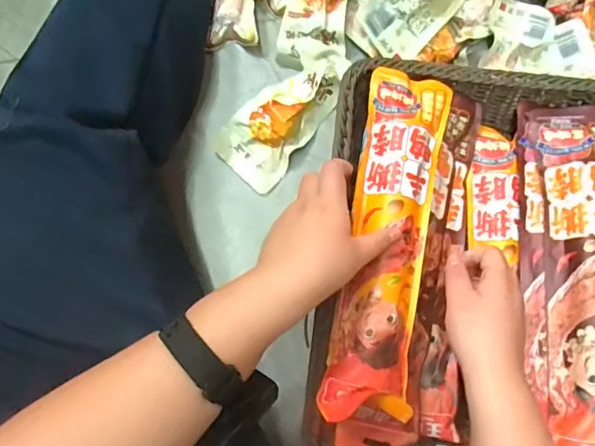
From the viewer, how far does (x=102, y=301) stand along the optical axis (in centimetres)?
42.1

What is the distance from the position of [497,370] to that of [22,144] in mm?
397

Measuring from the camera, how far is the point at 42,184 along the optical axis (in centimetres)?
39.3

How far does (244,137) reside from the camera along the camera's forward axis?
0.57m

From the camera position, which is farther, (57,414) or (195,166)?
(195,166)

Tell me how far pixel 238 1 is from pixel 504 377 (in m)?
0.47

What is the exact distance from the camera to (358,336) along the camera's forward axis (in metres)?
0.43

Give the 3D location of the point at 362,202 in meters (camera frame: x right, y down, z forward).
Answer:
(0.060, -0.018, 0.473)

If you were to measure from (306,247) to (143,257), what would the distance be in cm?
14.3

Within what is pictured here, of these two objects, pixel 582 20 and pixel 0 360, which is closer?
pixel 0 360

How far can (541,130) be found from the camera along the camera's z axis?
51.5 cm

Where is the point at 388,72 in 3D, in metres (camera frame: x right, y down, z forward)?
(0.089, -0.147, 0.503)

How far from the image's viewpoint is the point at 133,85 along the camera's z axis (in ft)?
1.50

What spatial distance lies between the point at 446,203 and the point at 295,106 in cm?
19.1

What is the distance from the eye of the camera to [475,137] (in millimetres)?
542

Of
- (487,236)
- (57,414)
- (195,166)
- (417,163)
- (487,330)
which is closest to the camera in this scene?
(57,414)

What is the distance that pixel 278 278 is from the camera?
0.38 metres

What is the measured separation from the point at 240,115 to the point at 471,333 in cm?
33.4

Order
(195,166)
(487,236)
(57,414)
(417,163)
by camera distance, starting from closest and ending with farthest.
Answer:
1. (57,414)
2. (417,163)
3. (487,236)
4. (195,166)

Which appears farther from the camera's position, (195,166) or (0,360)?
(195,166)

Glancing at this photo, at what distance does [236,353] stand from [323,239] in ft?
0.36

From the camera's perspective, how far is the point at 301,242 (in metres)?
0.40

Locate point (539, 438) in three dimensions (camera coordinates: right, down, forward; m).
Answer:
(0.174, 0.155, 0.370)
